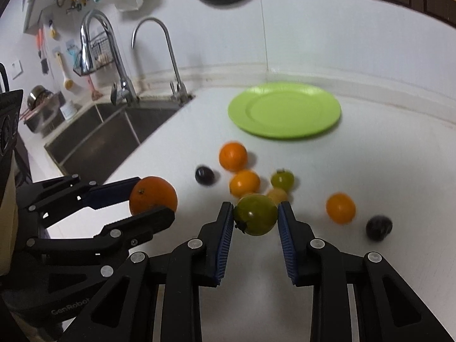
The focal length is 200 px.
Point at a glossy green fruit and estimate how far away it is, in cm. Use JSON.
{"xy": [255, 214], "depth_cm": 10.9}
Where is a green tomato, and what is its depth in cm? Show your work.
Location: (283, 179)
Edge pixels: (273, 175), (293, 184)
Span in pixels = sqrt((293 - 273)**2 + (184 - 175)**2) = 22 px
Physical span ~ 2.6 cm
Distance from the camera = focal length * physical span / span in pixels = 200 * 2.6 / 22 = 23.6 cm
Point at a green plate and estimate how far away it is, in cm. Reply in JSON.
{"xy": [272, 110], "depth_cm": 38.3}
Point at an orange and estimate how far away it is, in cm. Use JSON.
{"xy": [153, 191], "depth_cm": 12.7}
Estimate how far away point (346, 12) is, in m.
0.301
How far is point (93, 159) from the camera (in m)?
0.508
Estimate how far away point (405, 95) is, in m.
0.349
